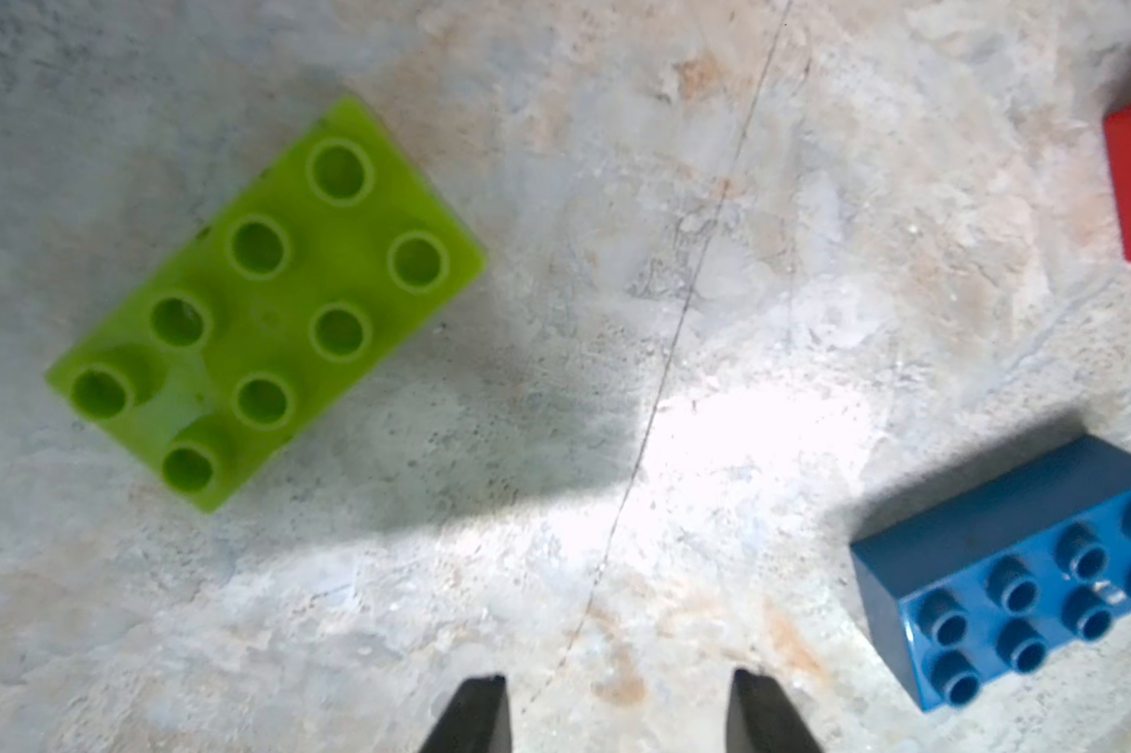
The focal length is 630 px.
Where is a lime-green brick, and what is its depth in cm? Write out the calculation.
Position in the image: (336, 252)
Edges: (125, 447), (420, 178)
Span in pixels = √((420 − 125)² + (447 − 178)²) = 399 px
True span ≈ 6.2 cm
Distance = focal length × true span / span in pixels = 630 × 6.2 / 399 = 9.8 cm
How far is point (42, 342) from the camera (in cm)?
10.3
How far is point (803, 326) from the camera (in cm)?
12.6
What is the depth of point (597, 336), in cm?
11.9
